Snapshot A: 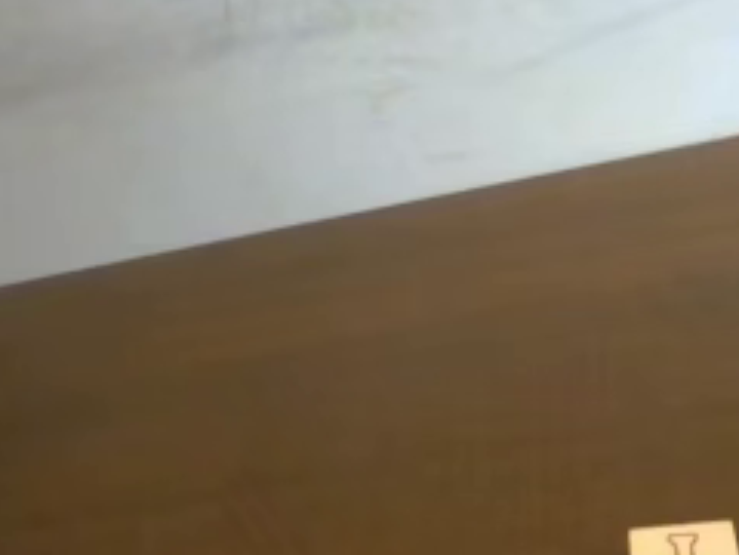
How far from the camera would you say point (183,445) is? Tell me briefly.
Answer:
Around 454 millimeters.
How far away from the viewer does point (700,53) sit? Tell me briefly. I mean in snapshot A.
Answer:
Roughly 576 millimeters from the viewpoint.
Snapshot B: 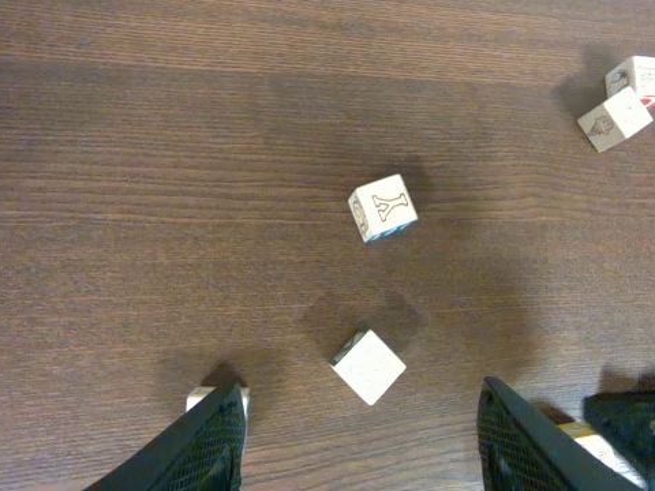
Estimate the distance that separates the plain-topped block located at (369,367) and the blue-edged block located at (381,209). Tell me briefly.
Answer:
roughly 92 millimeters
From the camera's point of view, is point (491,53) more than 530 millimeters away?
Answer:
no
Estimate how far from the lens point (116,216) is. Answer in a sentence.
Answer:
The camera is 278 millimeters from point (116,216).
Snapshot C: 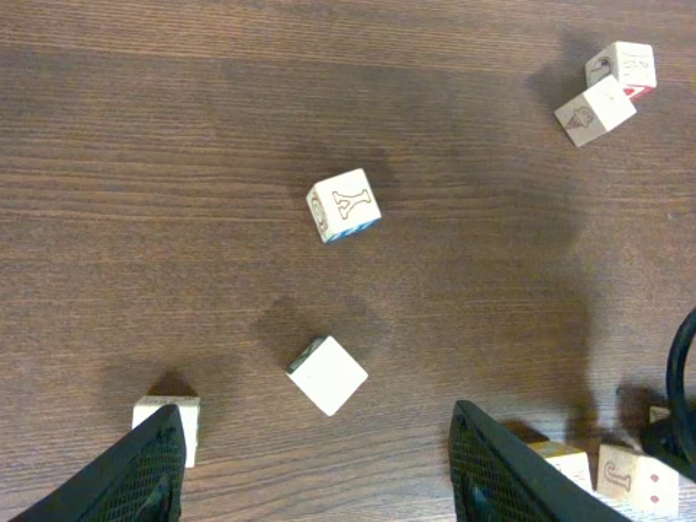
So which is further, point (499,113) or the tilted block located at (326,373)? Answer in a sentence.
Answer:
Point (499,113) is more distant.
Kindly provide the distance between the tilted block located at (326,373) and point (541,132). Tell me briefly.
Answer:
roughly 229 millimeters
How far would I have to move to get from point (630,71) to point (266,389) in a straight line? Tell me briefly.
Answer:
roughly 316 millimeters
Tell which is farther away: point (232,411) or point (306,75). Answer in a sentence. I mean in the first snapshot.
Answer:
The farther one is point (306,75).
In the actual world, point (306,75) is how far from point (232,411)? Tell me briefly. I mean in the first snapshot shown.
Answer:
Close to 227 millimeters.
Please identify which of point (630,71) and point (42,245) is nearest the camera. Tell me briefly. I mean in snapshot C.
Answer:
Point (42,245), it seems.
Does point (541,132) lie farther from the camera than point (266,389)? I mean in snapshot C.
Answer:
yes
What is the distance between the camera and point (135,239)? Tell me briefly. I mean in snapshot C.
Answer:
Looks like 262 millimeters.
